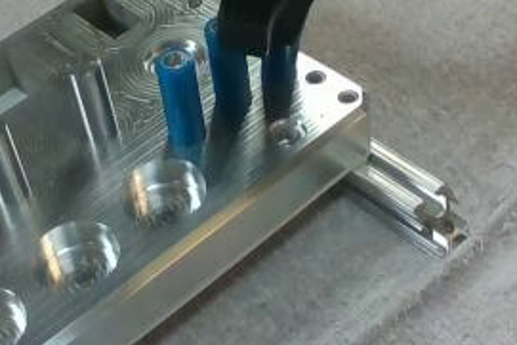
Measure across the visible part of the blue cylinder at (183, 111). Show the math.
Physical span ≈ 4.6 cm
Edges: (171, 50), (190, 145)
Span in pixels = √((190 − 171)² + (145 − 50)²) = 97 px
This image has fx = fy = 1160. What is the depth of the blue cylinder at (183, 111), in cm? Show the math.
Depth = focal length × physical span ÷ span in pixels = 1160 × 4.6 ÷ 97 = 55.0 cm
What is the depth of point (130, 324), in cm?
50.0
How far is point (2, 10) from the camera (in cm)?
71.7
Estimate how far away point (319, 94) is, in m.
0.548
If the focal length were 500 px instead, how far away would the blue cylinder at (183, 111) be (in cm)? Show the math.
Depth = focal length × physical span ÷ span in pixels = 500 × 4.6 ÷ 97 = 23.7 cm
